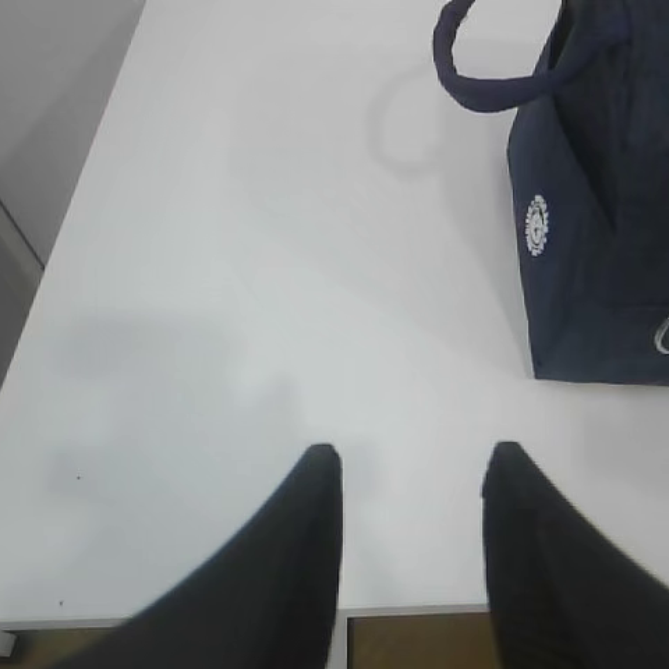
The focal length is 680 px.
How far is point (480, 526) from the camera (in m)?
0.341
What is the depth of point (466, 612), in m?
0.319
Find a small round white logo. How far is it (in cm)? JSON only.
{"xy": [537, 212], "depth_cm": 39.2}
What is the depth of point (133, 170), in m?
0.486
